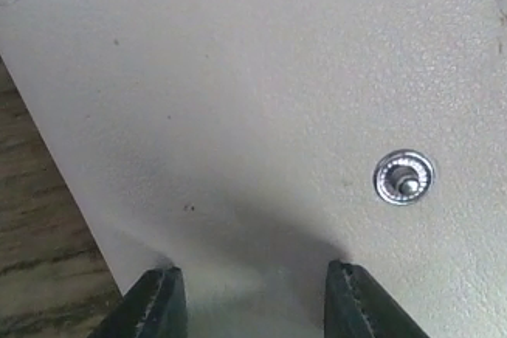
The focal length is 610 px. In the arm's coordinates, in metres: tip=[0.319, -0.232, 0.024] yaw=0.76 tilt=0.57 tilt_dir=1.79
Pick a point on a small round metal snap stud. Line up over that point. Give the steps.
Small round metal snap stud: at (403, 179)
Spot straight below the gripper: (255, 304)
Offset right in the image ≈ 0.019 m
Offset up in the image ≈ 0.020 m
Image right, in the arm's axes = (cos(yaw), sin(yaw)) = (cos(0.76), sin(0.76)) = (0.725, 0.689)
Image up, in the arm's axes = (-sin(yaw), cos(yaw)) = (-0.689, 0.725)
Move = offset right × image right + offset up × image up = 0.019 × (0.725, 0.689) + 0.020 × (-0.689, 0.725) = (0.000, 0.028) m
Target = tip + move = (0.319, -0.232) + (0.000, 0.028) = (0.319, -0.204) m
Length of the move = √(0.000² + 0.028²) = 0.028 m
Lined up before moving (within 0.02 m)? 0.028 ≥ 0.02, so no
